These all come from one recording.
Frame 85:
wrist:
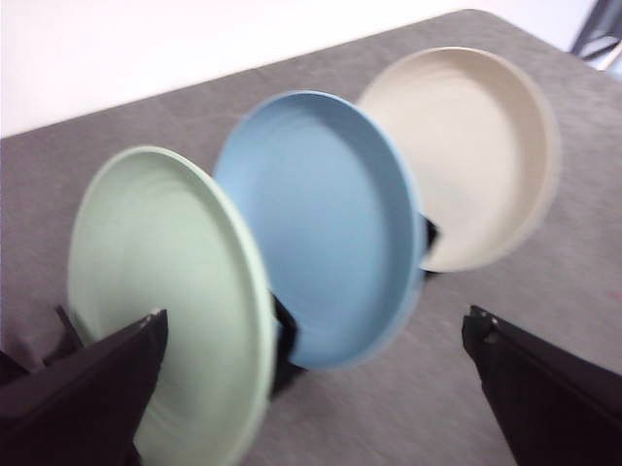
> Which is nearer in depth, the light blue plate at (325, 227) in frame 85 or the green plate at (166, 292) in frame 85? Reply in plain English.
Between the light blue plate at (325, 227) in frame 85 and the green plate at (166, 292) in frame 85, the one more in the foreground is the green plate.
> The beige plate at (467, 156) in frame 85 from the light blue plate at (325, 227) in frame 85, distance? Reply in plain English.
The distance of the beige plate at (467, 156) in frame 85 from the light blue plate at (325, 227) in frame 85 is about 170 mm.
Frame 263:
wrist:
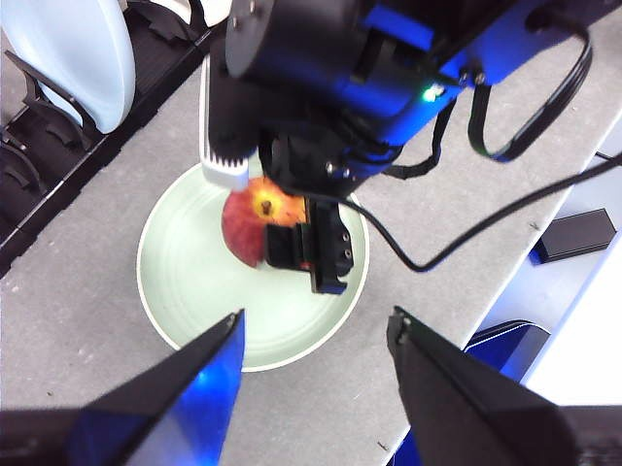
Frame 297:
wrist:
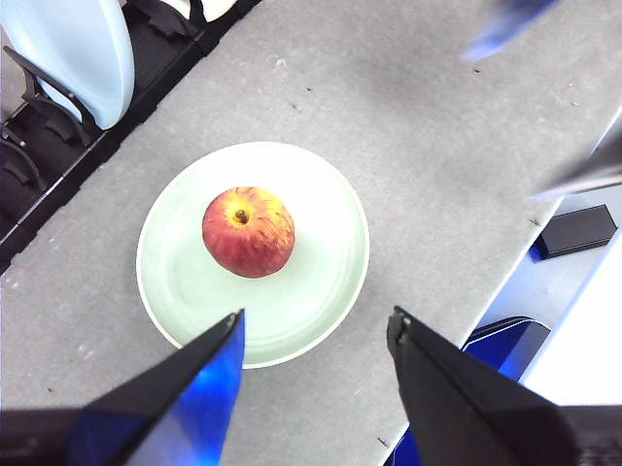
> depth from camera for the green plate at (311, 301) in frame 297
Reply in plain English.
From where the picture was taken, the green plate at (311, 301) in frame 297 is about 372 mm away.
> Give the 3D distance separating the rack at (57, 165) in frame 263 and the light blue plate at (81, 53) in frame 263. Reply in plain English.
Going straight from the rack at (57, 165) in frame 263 to the light blue plate at (81, 53) in frame 263 covers 110 mm.
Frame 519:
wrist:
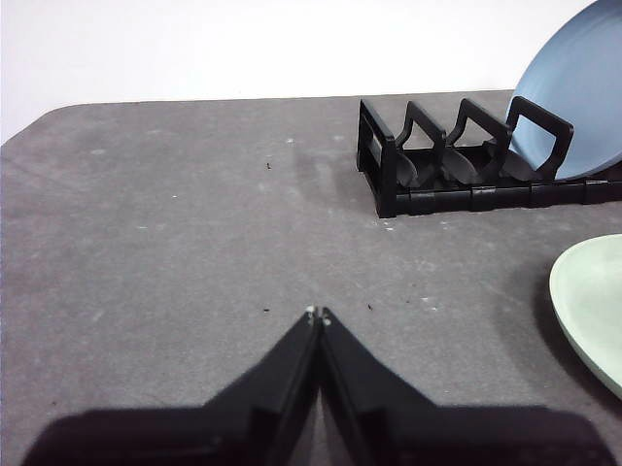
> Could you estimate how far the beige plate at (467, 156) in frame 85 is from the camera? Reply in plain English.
The distance from the camera to the beige plate at (467, 156) in frame 85 comes out to 417 mm.
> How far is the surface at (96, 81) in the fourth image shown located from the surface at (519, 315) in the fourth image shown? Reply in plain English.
Measured in 3D, the distance from the surface at (96, 81) in the fourth image shown to the surface at (519, 315) in the fourth image shown is 709 mm.
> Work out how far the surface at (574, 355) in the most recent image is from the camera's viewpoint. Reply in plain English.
The surface at (574, 355) in the most recent image lies at roughly 273 mm from the camera.
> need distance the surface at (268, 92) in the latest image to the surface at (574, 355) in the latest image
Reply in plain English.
The distance of the surface at (268, 92) in the latest image from the surface at (574, 355) in the latest image is about 624 mm.
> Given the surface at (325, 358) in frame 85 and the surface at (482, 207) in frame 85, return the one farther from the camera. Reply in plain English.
Comparing how far the surface at (325, 358) in frame 85 and the surface at (482, 207) in frame 85 are from the camera, the farther is the surface at (482, 207) in frame 85.
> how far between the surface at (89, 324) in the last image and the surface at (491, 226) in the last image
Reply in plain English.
As the crow flies, the surface at (89, 324) in the last image to the surface at (491, 226) in the last image is 333 mm.
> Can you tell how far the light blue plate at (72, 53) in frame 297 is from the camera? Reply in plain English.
The z-distance from the camera to the light blue plate at (72, 53) in frame 297 is 431 mm.
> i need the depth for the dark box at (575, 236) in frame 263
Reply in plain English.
The camera is separated from the dark box at (575, 236) in frame 263 by 1069 mm.
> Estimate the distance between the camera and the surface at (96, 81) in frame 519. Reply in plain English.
The surface at (96, 81) in frame 519 sits 712 mm from the camera.
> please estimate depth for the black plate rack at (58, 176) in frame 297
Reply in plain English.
Along the camera's viewing axis, the black plate rack at (58, 176) in frame 297 is 429 mm out.
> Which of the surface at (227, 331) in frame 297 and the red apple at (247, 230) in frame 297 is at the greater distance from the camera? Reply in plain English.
Given the surface at (227, 331) in frame 297 and the red apple at (247, 230) in frame 297, the farther one from the lens is the red apple at (247, 230) in frame 297.
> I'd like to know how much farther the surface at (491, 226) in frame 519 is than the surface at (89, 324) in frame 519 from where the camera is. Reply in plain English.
The depth of the surface at (491, 226) in frame 519 exceeds that of the surface at (89, 324) in frame 519 by 99 mm.
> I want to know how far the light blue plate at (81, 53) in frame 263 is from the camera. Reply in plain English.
The camera sees the light blue plate at (81, 53) in frame 263 at a depth of 421 mm.
